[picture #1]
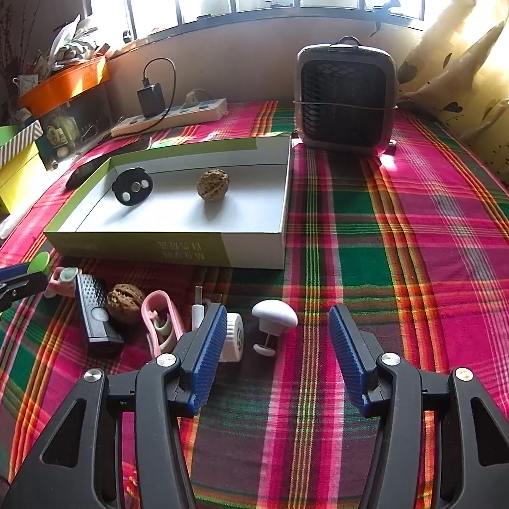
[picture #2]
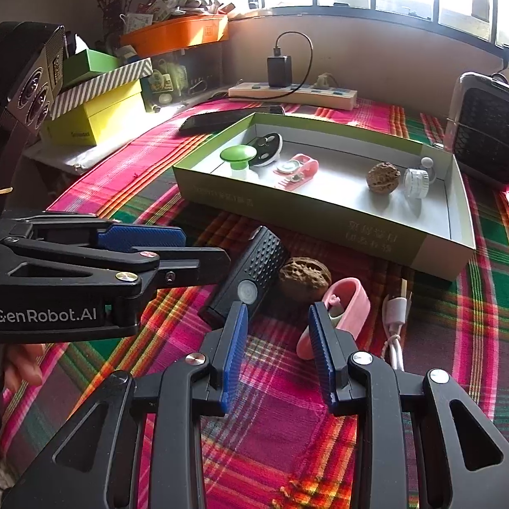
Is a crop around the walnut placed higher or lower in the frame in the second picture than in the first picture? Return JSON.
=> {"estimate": "lower"}
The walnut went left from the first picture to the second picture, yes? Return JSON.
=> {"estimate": "no"}
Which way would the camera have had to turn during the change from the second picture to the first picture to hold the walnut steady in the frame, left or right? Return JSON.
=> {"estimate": "left"}
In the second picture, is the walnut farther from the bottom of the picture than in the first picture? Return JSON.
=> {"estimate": "no"}
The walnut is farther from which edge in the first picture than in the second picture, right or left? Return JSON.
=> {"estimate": "right"}
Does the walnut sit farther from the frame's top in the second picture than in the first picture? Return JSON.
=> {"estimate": "yes"}
